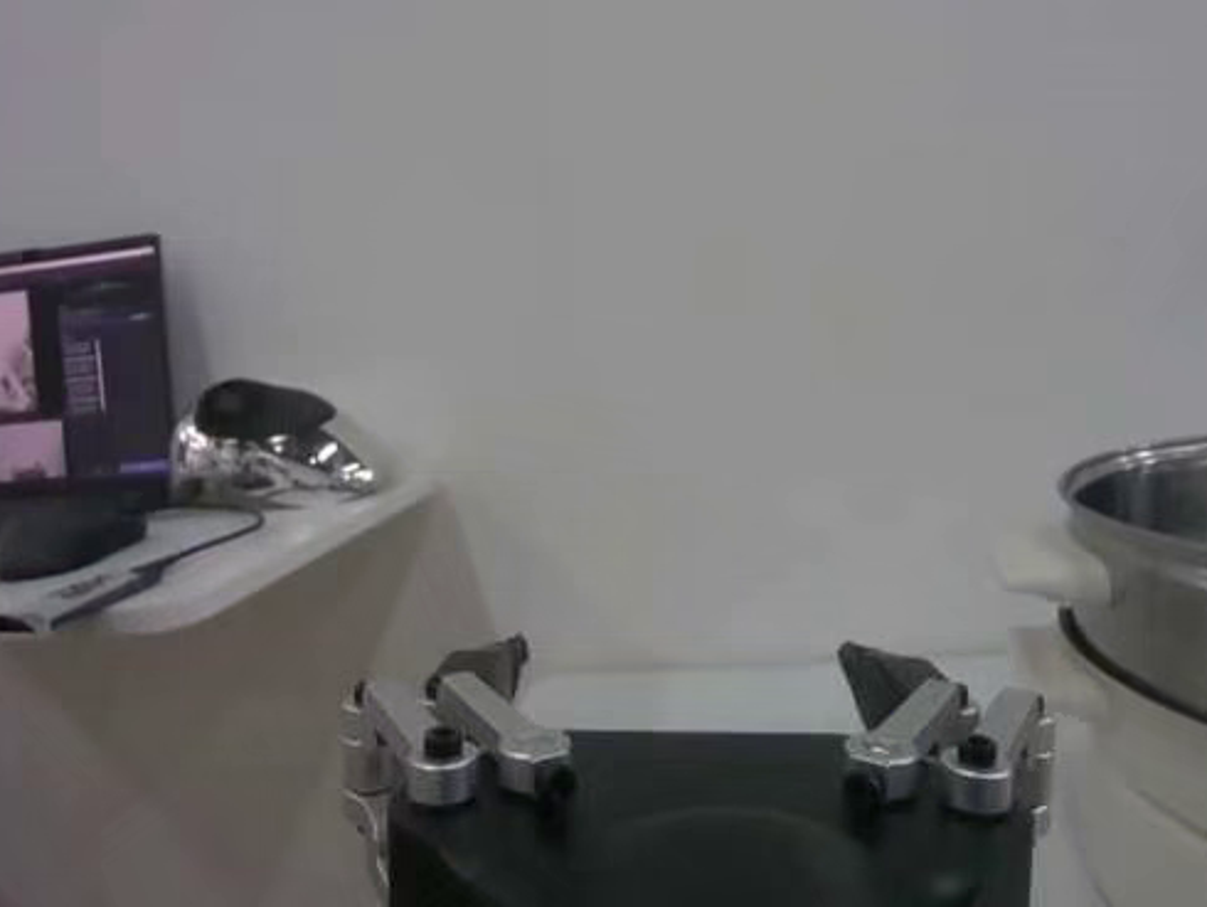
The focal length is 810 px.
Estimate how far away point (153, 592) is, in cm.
47.9
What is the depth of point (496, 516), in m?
0.781
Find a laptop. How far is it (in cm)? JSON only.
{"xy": [16, 341], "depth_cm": 80.4}
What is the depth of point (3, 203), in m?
0.828
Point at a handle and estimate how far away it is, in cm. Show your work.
Location: (1043, 565)
Endpoints: (993, 564), (1102, 564)
Size in the image = 1102 - 993 = 109 px
Real size ≈ 4.9 cm
Depth = focal length · real size / size in the image = 810 · 4.9 / 109 = 36.4 cm
